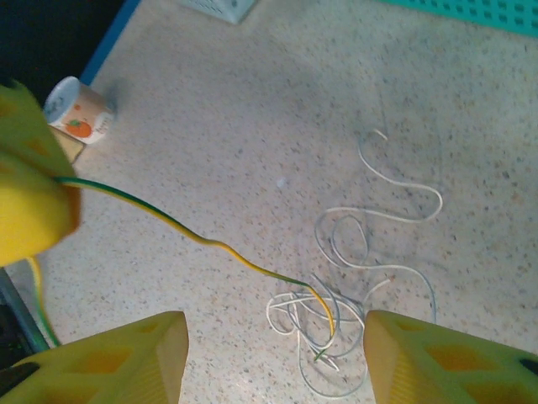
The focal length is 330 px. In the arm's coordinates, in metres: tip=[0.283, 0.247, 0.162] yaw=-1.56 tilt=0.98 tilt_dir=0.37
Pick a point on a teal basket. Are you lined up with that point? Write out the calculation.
Teal basket: pixel (513, 16)
Where the gripper would land, going straight down: (383, 343)
Error right in the picture ≈ 0.120 m
Error up in the picture ≈ 0.197 m
Picture right, in the arm's axes = (cos(yaw), sin(yaw)) = (cos(-1.56), sin(-1.56)) = (0.011, -1.000)
Picture up, in the arm's axes = (-sin(yaw), cos(yaw)) = (1.000, 0.011)
Move = error right × picture right + error up × picture up = 0.120 × (0.011, -1.000) + 0.197 × (1.000, 0.011) = (0.198, -0.118) m
New position = tip + move = (0.283, 0.247) + (0.198, -0.118) = (0.481, 0.129) m
Distance to move = √(0.198² + (-0.118)²) = 0.230 m
Lined up (within 0.02 m)? 0.230 ≥ 0.02, so no
